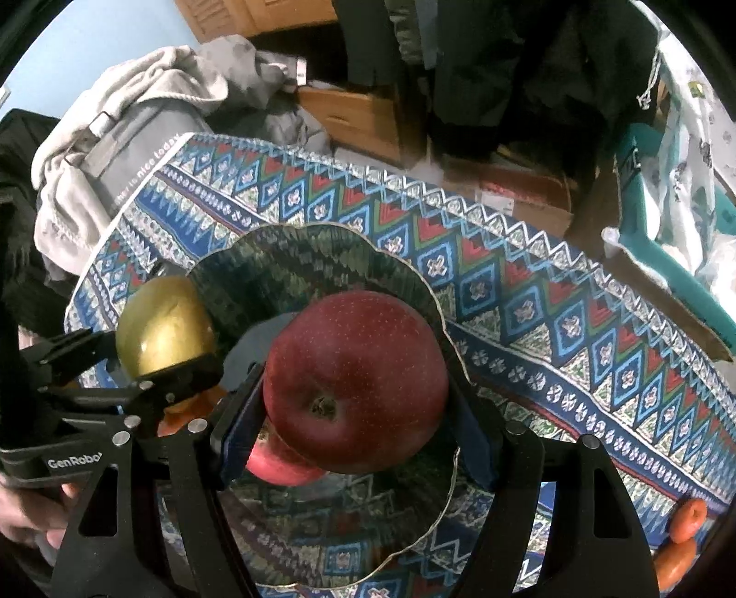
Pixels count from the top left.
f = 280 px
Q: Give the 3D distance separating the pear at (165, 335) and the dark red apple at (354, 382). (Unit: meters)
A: 0.104
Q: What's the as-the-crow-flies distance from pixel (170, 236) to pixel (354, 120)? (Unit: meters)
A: 0.552
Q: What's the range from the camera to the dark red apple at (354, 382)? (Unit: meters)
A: 0.085
